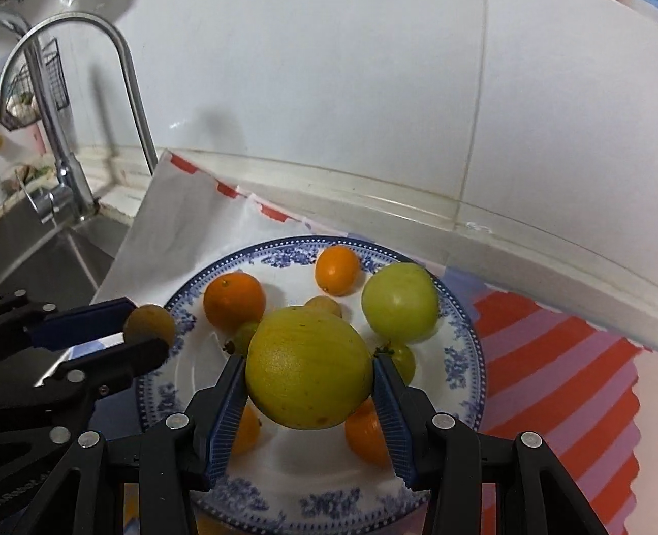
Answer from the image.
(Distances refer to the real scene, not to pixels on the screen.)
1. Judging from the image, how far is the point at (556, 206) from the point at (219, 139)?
Roughly 0.309 m.
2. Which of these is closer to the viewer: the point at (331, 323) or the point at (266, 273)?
The point at (331, 323).
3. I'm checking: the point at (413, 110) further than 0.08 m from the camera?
Yes.
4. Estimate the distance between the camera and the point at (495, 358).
Roughly 0.185 m.
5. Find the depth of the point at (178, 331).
Roughly 0.193 m.
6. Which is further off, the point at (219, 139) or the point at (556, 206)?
The point at (219, 139).
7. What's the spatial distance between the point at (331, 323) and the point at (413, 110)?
Roughly 0.162 m.
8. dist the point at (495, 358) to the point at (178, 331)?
Roughly 0.216 m.
